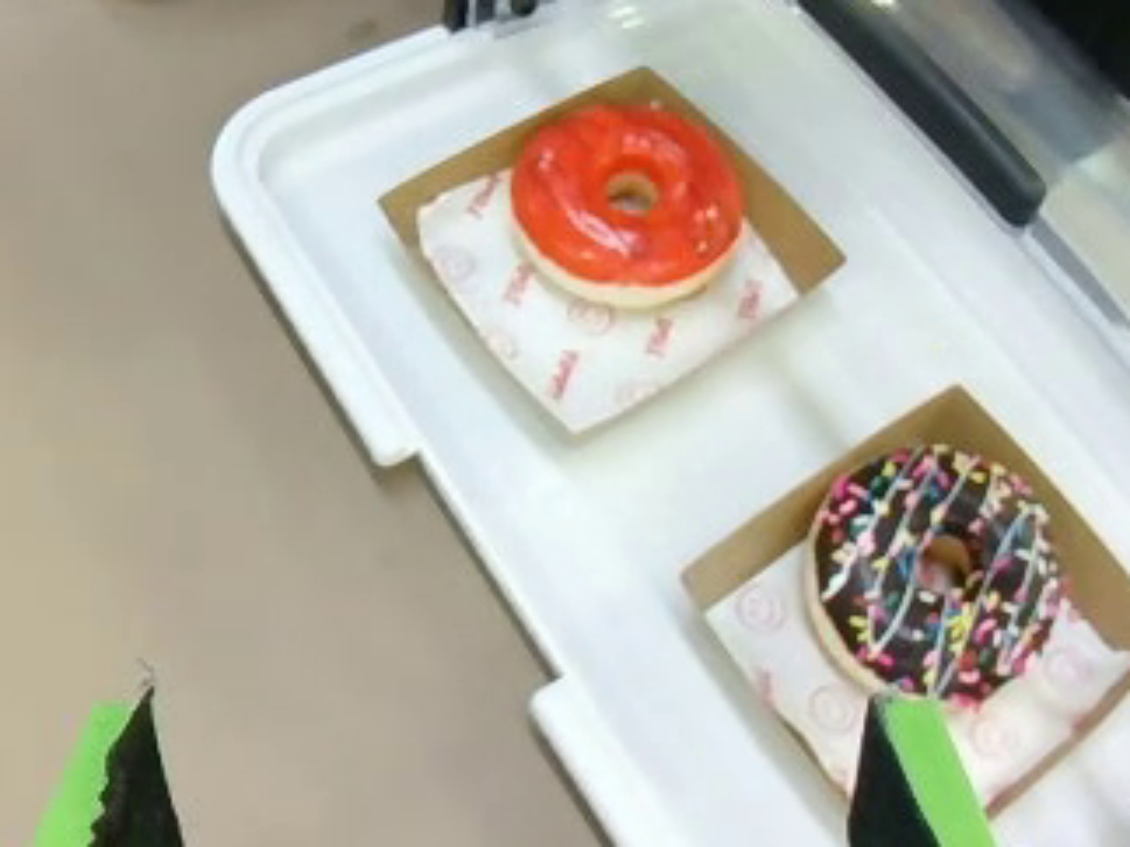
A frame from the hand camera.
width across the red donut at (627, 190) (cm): 9.2
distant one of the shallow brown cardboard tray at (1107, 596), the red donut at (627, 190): red donut
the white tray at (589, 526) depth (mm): 457
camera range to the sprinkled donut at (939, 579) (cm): 41.5
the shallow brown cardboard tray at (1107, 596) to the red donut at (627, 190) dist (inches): 9.6
